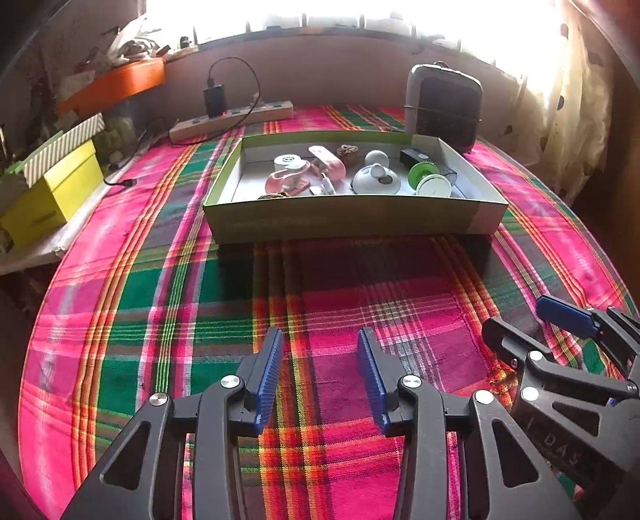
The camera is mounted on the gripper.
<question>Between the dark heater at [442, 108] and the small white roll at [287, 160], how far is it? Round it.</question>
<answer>24 centimeters</answer>
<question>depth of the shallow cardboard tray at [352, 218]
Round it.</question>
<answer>16 centimeters</answer>
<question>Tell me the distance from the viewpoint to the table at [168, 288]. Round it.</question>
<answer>15 centimeters</answer>
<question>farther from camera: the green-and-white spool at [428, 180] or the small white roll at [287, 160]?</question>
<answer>The small white roll</answer>
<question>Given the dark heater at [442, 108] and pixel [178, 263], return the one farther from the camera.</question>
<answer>The dark heater at [442, 108]</answer>
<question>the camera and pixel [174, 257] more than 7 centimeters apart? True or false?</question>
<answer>True</answer>
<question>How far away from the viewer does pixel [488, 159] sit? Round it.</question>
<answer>32 centimeters</answer>
